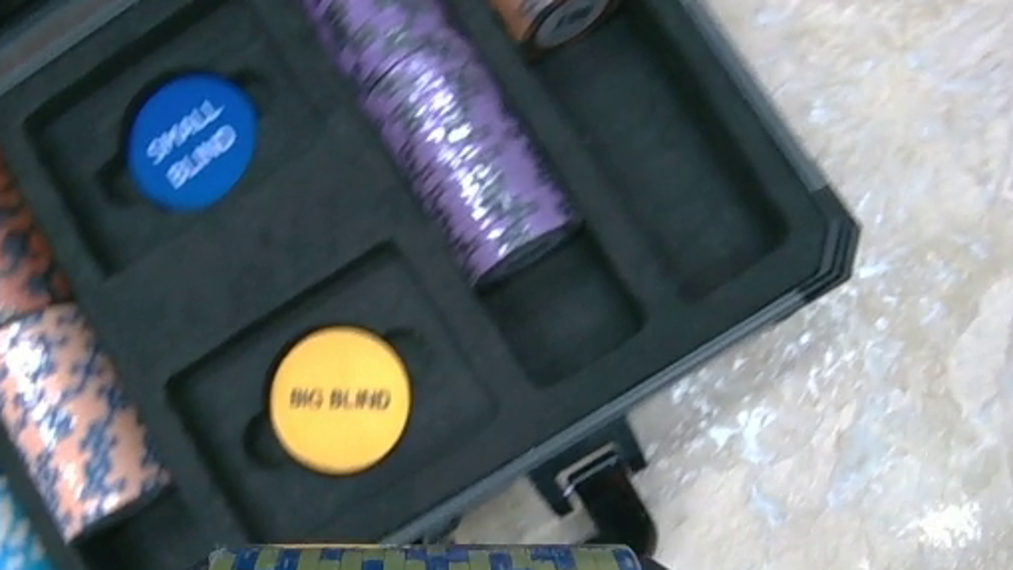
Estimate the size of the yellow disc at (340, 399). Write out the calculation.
Physical size ≈ 4.9 cm
Edge pixels: (340, 328), (340, 473)
Apparent size = 473 - 328 = 145 px
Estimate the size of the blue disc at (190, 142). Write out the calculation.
Physical size ≈ 4.9 cm
Edge pixels: (144, 189), (243, 91)
Apparent size = √((243 - 144)² + (189 - 91)²) = 139 px
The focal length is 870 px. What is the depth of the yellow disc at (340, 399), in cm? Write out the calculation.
Depth = focal length · physical size / apparent size = 870 · 4.9 / 145 = 29.4 cm
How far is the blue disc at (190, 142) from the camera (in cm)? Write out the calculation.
Depth = focal length · physical size / apparent size = 870 · 4.9 / 139 = 30.7 cm
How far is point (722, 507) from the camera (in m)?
0.31
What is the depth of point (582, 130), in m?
0.29
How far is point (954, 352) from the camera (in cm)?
30.1
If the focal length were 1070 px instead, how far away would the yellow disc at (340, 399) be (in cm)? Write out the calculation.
Depth = focal length · physical size / apparent size = 1070 · 4.9 / 145 = 36.2 cm
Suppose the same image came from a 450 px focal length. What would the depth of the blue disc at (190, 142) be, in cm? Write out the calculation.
Depth = focal length · physical size / apparent size = 450 · 4.9 / 139 = 15.9 cm
